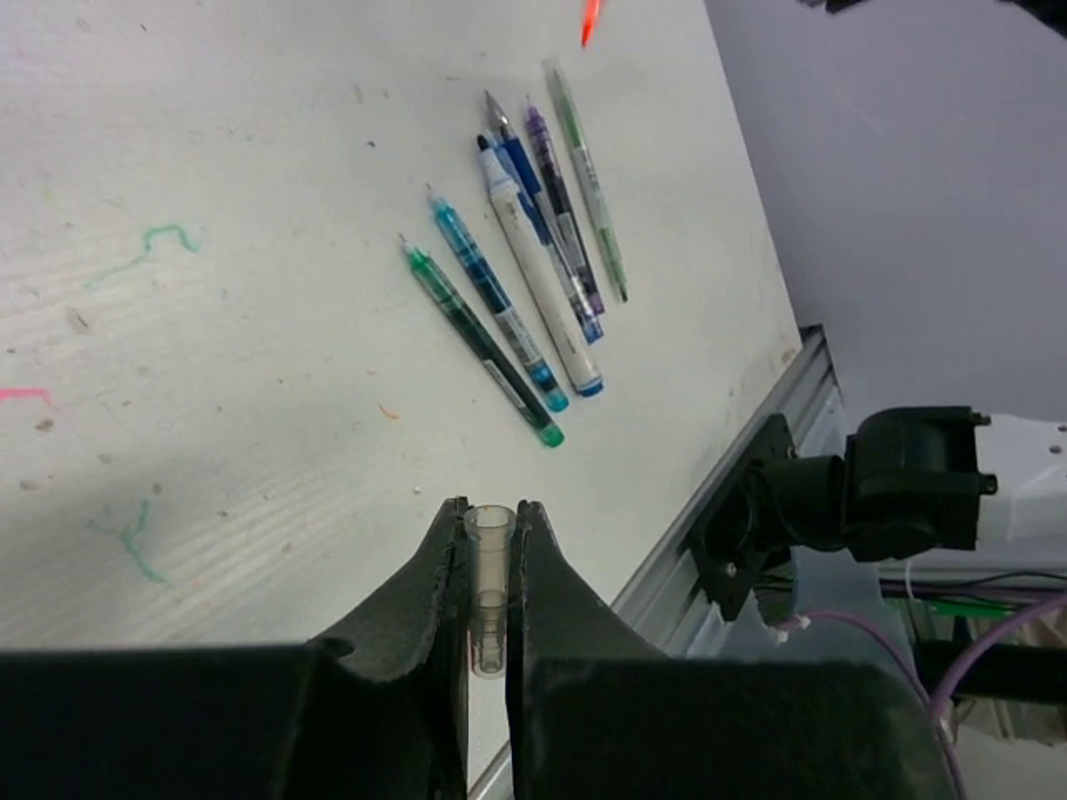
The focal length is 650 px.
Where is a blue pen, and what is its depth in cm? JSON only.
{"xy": [469, 254], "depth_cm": 29.0}
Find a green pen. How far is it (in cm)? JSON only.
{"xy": [554, 74], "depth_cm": 37.5}
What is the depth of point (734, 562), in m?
0.436
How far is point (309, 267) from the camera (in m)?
0.232
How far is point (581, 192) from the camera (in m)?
0.379
